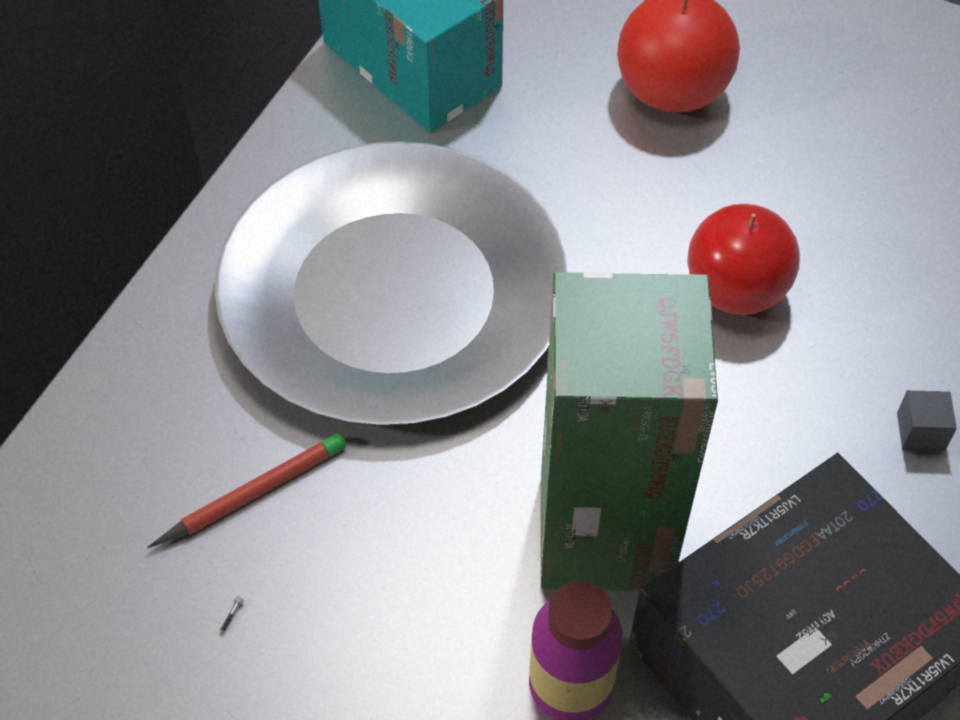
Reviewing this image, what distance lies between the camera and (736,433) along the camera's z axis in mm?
860

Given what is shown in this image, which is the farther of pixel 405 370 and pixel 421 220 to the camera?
pixel 421 220

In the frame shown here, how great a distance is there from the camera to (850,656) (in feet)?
2.32

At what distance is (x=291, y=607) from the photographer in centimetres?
79.8

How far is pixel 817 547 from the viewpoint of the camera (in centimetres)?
74.1

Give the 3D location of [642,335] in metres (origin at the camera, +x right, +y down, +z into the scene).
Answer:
(0.073, -0.011, 0.661)

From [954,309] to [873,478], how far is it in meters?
0.14

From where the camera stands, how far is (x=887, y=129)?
994mm

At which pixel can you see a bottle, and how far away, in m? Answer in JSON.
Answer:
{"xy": [575, 652], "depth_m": 0.703}

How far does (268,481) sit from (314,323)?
115mm

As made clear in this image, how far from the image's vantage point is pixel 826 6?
3.485ft

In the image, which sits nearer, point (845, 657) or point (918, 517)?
point (845, 657)

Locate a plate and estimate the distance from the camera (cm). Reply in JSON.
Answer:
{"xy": [390, 282], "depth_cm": 91.7}

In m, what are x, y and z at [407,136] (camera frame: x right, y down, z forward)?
(-0.049, -0.151, 0.992)

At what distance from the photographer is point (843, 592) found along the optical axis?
72.7 cm

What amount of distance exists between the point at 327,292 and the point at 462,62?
183 millimetres

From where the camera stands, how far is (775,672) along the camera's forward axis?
704mm

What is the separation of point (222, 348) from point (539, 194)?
23.1cm

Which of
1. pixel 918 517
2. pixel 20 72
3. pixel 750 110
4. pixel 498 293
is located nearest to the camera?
pixel 918 517
